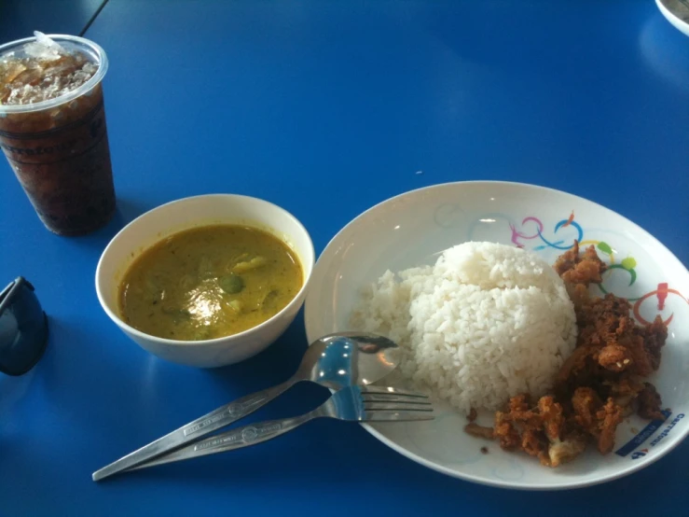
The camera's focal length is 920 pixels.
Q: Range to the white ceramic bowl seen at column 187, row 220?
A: around 554 millimetres
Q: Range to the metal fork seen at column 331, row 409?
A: around 485 millimetres
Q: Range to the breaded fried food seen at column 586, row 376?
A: around 503 millimetres
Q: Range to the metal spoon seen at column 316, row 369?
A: around 503 millimetres
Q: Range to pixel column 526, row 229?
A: around 602 millimetres
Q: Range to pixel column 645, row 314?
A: around 536 millimetres
